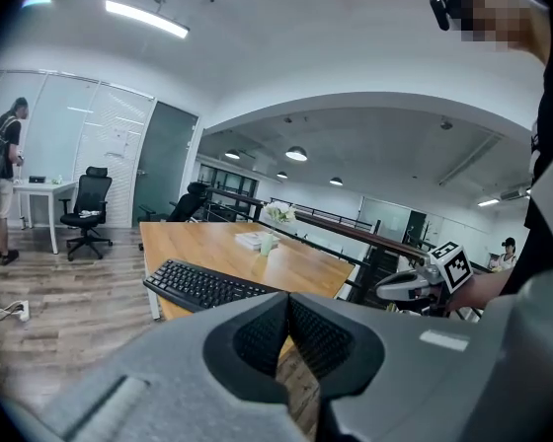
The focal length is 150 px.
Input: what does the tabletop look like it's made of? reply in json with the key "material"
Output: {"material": "wood"}
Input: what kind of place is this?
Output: an indoor office space
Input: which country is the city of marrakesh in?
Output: morocco
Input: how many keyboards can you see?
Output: just one
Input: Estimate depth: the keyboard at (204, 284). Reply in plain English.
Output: Measured from the camera, the keyboard at (204, 284) is 1.3 ft away.
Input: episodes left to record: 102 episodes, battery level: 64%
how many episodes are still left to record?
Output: 102 episodes
